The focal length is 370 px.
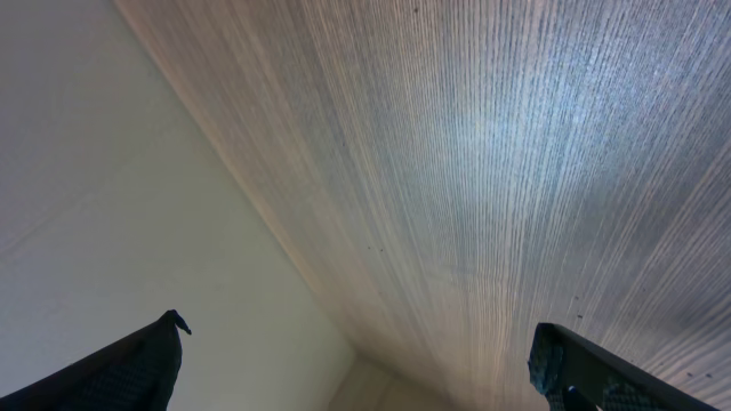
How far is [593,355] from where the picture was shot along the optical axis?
7.3cm

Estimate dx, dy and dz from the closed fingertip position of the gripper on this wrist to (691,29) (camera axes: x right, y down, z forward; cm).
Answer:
(13.5, -10.7, 5.6)

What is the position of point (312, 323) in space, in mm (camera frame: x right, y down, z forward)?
(-104, 250, 781)

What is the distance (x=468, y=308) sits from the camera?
1.470 feet

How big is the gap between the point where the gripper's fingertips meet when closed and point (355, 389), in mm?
964

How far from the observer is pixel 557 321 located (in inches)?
14.46

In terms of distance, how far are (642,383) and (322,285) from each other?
65.3cm

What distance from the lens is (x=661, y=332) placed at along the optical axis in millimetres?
301

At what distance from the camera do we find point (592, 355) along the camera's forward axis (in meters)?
0.074

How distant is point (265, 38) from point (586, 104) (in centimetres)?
22.4

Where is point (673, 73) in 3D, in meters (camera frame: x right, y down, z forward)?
(0.140, -0.059, 0.165)

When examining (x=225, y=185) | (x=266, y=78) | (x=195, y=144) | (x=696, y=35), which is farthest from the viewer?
(x=225, y=185)

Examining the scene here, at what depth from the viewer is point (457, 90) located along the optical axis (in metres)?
0.230

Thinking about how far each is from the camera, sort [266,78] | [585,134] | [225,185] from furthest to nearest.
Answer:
1. [225,185]
2. [266,78]
3. [585,134]

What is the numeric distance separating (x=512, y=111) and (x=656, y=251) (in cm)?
13.8

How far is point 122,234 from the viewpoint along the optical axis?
0.415 metres

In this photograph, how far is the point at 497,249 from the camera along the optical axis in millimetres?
330

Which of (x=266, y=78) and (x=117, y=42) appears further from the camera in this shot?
(x=117, y=42)

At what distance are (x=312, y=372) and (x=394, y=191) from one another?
0.637 metres

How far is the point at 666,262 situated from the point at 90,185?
502 millimetres

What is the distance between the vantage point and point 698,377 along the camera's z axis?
0.319 metres

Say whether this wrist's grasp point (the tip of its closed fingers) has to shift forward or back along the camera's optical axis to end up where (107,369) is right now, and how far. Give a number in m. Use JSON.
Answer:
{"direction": "back", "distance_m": 0.027}

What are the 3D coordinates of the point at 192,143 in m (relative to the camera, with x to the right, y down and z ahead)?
(-0.211, -0.077, 0.459)

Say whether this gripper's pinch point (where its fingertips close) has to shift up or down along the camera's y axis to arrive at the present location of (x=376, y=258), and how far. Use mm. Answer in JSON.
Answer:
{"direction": "down", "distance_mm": 34}

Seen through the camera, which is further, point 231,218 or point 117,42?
point 231,218

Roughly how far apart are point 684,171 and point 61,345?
551mm

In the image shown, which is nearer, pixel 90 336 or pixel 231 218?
pixel 90 336
